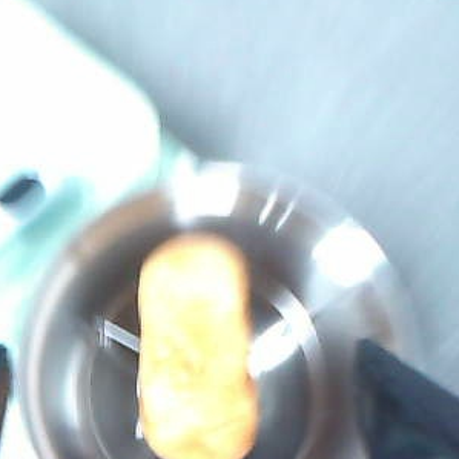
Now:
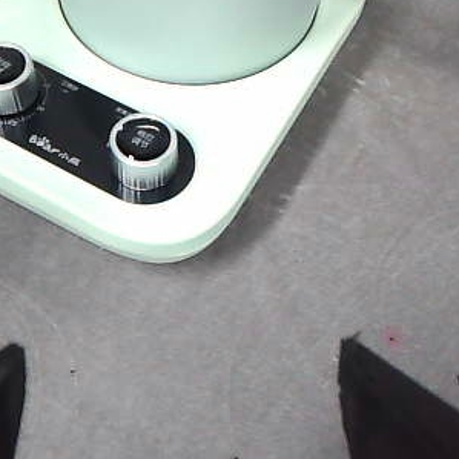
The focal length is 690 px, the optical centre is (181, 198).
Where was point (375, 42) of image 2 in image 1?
hidden
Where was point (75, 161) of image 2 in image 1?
out of view
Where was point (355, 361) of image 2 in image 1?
on the gripper
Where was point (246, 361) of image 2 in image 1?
out of view
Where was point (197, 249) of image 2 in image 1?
out of view
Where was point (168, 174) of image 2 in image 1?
out of view
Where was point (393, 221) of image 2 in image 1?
out of view
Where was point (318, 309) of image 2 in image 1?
out of view
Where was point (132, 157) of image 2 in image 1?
out of view
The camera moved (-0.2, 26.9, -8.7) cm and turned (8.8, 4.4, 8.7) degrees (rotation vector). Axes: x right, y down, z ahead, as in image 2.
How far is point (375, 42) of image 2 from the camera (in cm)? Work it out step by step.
Same point in image 1: hidden, so can't triangulate
Depth by eye ≈ 47.1 cm
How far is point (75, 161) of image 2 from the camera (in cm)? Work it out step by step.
Same point in image 1: out of view, so can't triangulate
Depth by eye ≈ 34.0 cm
